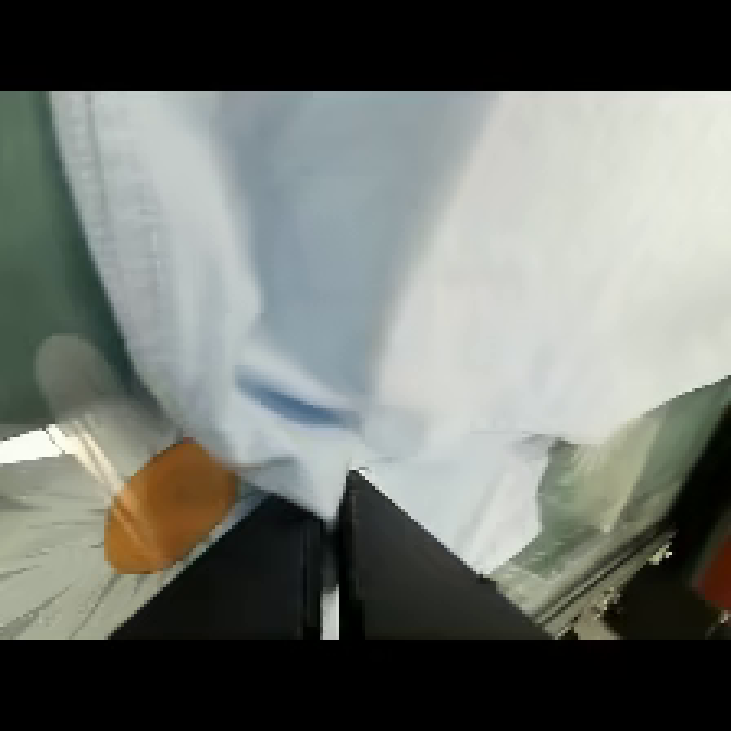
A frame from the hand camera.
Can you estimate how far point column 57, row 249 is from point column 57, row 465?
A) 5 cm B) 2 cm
A
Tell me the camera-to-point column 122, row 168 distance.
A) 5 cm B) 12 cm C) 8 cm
B
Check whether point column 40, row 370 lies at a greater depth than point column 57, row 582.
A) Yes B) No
B
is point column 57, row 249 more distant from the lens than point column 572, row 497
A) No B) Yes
A
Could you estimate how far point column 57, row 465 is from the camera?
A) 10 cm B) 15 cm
B
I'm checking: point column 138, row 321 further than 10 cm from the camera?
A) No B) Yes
B
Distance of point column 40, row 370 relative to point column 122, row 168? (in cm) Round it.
4 cm.
